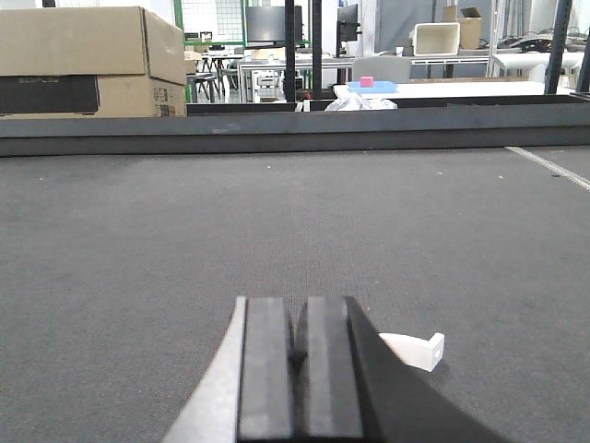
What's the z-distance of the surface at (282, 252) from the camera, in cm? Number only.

54

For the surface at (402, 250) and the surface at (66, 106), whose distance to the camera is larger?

surface at (66, 106)

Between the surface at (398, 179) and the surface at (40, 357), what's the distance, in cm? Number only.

59

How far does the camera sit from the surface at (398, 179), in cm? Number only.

78

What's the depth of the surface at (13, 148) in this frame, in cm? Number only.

101

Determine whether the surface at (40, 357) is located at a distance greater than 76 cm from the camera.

No

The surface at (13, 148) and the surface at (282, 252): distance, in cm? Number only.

79

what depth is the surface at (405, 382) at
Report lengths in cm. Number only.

8

